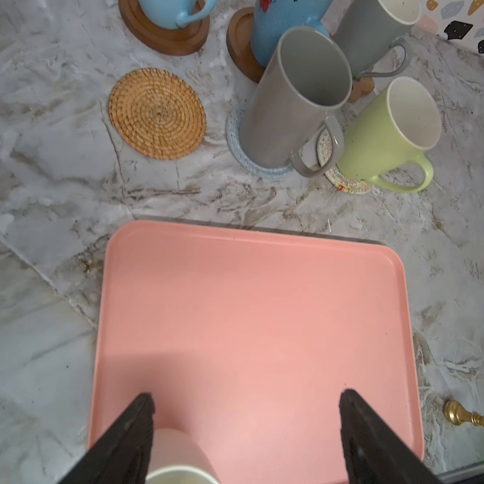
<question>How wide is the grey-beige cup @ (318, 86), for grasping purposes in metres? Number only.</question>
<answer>0.083</answer>
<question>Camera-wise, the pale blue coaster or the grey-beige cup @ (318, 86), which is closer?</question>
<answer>grey-beige cup</answer>
